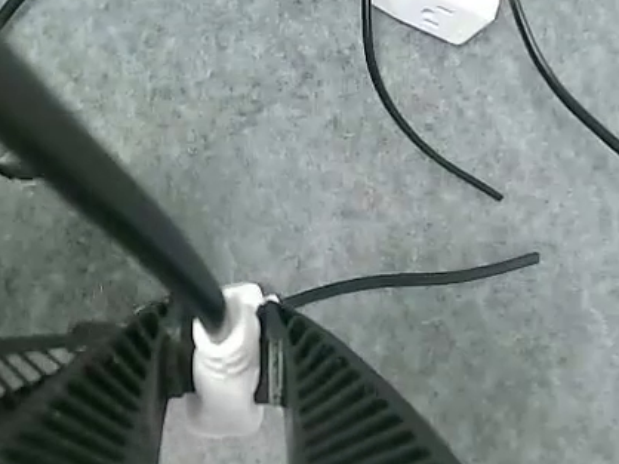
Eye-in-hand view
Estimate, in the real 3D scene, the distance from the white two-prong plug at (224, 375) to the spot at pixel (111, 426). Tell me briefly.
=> Around 3.0 cm, point to point.
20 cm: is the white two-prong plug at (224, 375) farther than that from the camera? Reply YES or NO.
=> NO
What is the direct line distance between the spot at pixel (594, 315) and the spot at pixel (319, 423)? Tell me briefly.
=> ~26.1 cm
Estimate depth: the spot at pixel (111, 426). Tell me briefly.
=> Estimated at 9.0 cm.
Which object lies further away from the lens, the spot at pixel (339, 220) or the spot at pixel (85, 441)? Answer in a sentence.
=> It's the spot at pixel (339, 220).
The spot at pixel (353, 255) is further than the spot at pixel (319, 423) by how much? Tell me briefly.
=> Roughly 18.9 cm.
